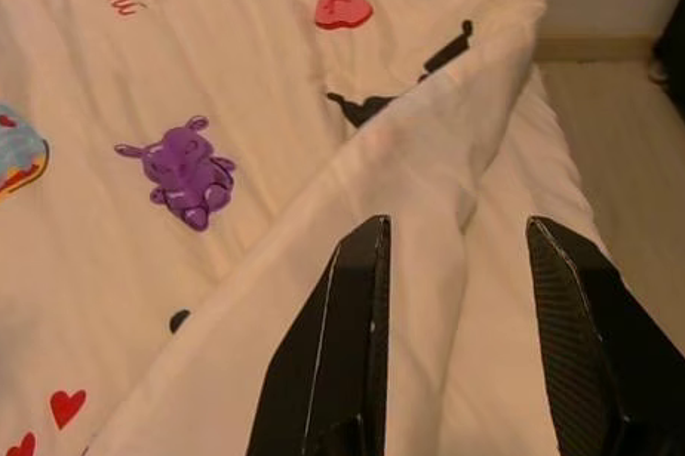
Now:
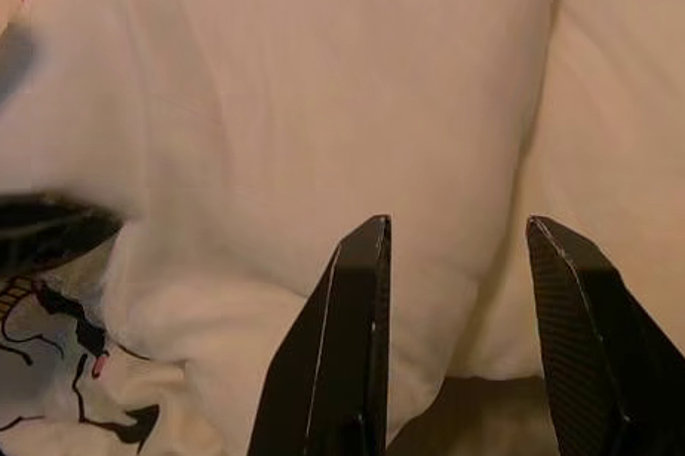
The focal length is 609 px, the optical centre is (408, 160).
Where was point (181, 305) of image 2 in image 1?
out of view
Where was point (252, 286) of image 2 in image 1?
out of view
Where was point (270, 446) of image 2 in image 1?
on the gripper
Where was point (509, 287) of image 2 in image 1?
out of view
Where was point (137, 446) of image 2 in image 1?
out of view
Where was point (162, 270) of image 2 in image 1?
out of view
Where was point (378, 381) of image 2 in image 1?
on the gripper
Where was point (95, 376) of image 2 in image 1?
out of view
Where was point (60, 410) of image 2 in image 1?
out of view
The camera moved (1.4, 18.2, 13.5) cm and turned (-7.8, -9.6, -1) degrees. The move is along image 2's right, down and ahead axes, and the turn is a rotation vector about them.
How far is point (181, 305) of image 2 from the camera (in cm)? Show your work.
Same point in image 1: out of view, so can't triangulate
Estimated depth ≈ 20.8 cm
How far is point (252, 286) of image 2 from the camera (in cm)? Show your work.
Same point in image 1: out of view, so can't triangulate
Estimated depth ≈ 20.1 cm
